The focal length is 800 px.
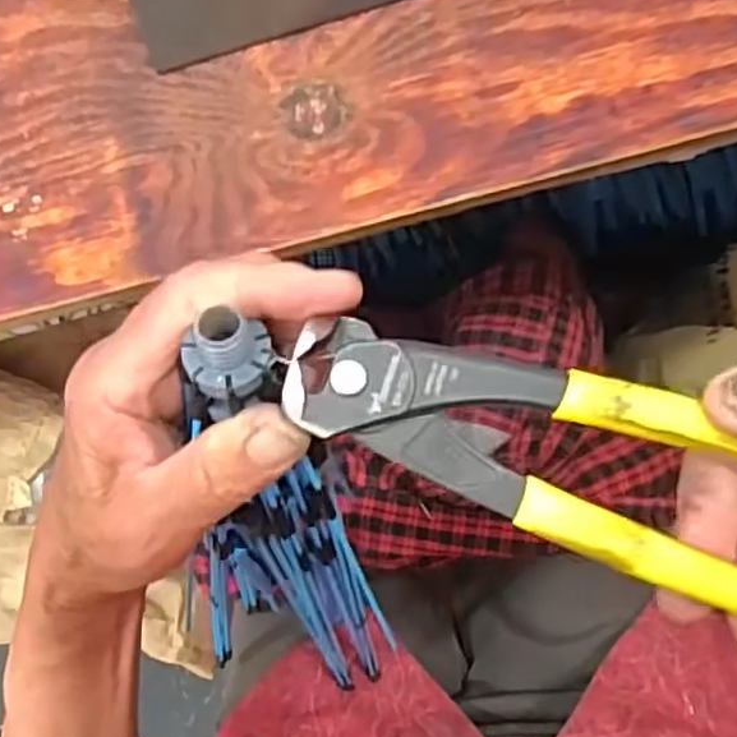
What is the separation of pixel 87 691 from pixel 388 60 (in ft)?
0.990

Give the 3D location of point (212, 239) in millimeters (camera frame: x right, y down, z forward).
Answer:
(-73, -57, 373)

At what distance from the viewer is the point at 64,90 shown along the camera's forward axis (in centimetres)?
40.0

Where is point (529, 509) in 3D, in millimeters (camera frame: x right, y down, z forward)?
(42, 39, 214)

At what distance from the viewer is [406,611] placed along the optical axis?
533 millimetres

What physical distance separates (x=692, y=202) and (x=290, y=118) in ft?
2.208

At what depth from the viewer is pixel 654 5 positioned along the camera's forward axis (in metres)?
0.379

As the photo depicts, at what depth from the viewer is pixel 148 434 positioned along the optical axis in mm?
236

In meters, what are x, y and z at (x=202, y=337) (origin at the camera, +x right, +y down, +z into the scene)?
(-0.044, -0.007, 0.207)

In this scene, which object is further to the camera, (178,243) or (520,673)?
(520,673)

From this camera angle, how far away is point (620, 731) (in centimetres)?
42.7

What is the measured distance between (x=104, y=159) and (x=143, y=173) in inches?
0.85

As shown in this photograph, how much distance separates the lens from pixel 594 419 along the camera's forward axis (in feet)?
0.703

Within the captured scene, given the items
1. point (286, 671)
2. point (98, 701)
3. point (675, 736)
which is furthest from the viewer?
point (286, 671)

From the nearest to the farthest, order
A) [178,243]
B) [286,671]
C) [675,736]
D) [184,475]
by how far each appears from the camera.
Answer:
1. [184,475]
2. [178,243]
3. [675,736]
4. [286,671]

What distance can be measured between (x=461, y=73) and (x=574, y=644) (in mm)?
339

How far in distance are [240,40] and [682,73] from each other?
19.4 centimetres

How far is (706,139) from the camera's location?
366mm

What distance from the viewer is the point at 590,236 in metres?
0.951

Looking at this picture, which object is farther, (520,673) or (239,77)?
(520,673)

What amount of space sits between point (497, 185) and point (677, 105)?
8.0cm

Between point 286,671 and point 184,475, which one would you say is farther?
point 286,671

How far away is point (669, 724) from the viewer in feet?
1.431
